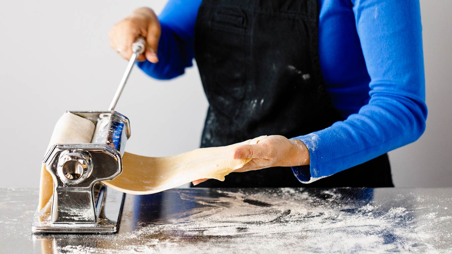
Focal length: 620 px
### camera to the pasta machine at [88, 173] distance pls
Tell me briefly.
Roughly 76.2 centimeters.

